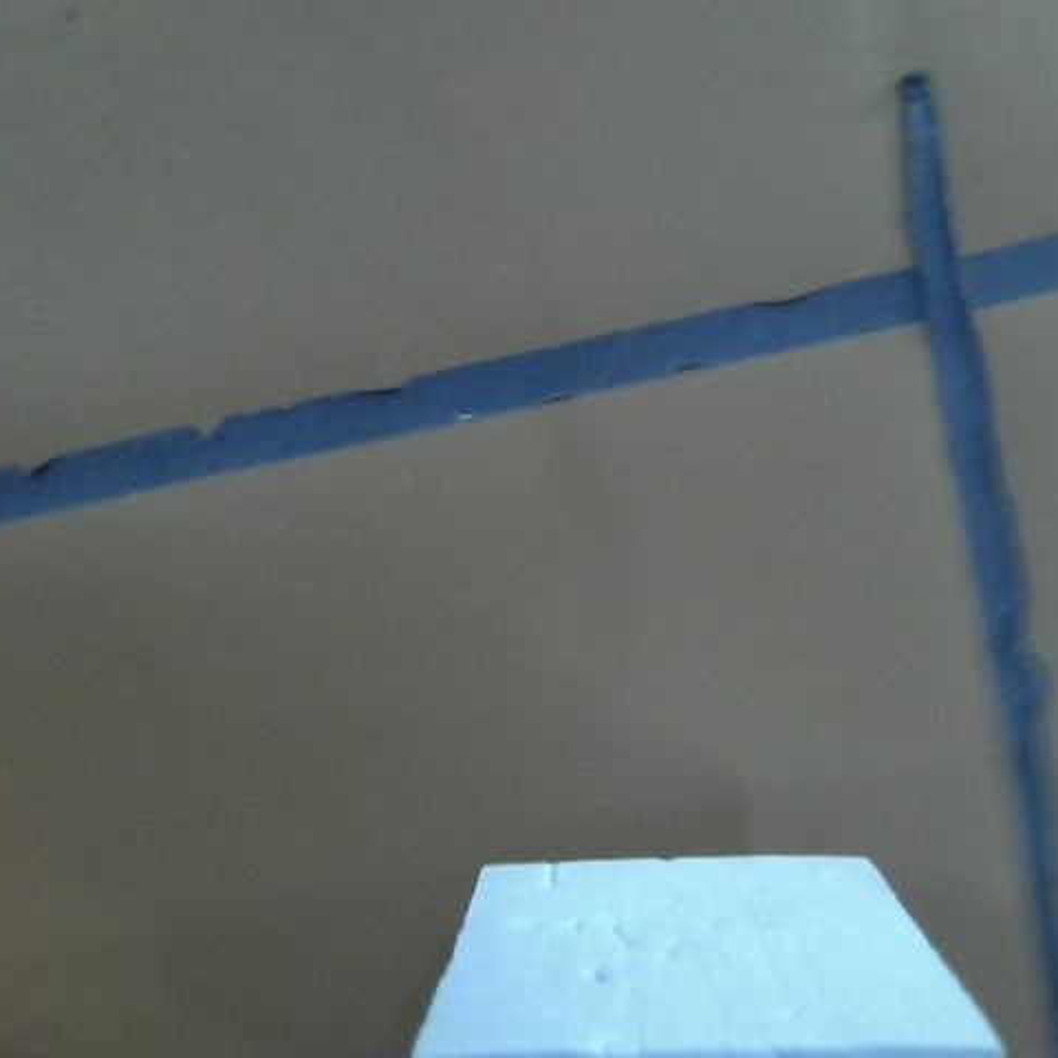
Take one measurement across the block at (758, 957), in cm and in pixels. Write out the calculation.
Physical size ~ 6.3 cm
Opposite edges: (452, 957), (937, 957)
Size in pixels = 937 - 452 = 485 px
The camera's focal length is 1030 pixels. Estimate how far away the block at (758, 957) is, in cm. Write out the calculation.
Depth = focal length * physical size / size in pixels = 1030 * 6.3 / 485 = 13.4 cm
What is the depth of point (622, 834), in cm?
18.6
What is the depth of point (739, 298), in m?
0.186
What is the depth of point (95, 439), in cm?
18.7
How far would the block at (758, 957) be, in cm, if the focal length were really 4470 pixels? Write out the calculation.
Depth = focal length * physical size / size in pixels = 4470 * 6.3 / 485 = 58.1 cm
